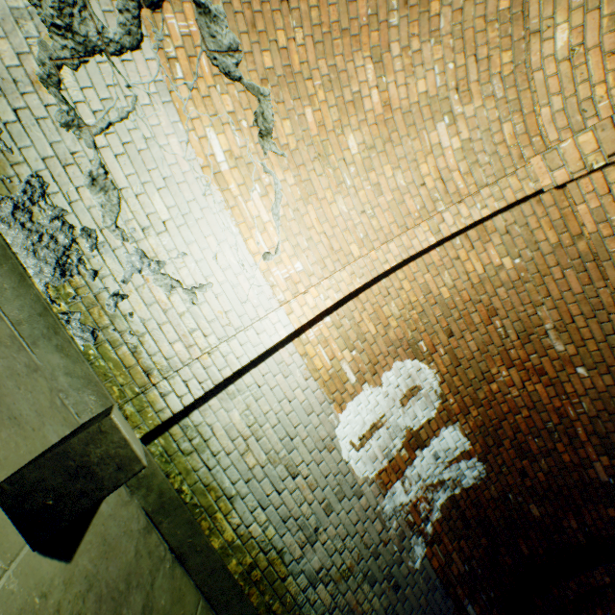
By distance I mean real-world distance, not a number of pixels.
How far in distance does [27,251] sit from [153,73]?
5.70 feet

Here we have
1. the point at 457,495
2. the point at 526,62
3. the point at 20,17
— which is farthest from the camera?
the point at 457,495

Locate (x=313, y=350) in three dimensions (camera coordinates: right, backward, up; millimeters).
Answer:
(68, -3357, -467)

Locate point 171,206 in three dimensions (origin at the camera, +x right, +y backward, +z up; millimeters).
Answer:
(-1209, -2734, 901)

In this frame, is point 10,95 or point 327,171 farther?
point 327,171

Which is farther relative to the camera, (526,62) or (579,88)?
(526,62)

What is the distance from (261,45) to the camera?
2.97 meters

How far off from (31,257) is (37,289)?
10.1 inches

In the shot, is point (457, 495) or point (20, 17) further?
point (457, 495)

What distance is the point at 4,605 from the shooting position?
1.13 meters

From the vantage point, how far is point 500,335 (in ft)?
12.5

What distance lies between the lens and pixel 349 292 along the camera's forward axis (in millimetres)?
3400

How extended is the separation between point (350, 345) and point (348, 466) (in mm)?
1302

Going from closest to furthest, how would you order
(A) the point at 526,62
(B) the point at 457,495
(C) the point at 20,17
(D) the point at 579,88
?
1. (C) the point at 20,17
2. (D) the point at 579,88
3. (A) the point at 526,62
4. (B) the point at 457,495

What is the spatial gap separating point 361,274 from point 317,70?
2.17 m

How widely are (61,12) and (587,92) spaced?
13.4 ft

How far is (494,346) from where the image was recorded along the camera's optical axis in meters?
3.84

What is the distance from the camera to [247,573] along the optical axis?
8.68ft

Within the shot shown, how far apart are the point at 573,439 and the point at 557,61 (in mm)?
4170

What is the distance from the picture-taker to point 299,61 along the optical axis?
314 cm

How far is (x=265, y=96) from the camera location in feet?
10.2

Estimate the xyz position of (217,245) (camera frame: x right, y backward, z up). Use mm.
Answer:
(-865, -2959, 596)

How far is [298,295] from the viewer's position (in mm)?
3227
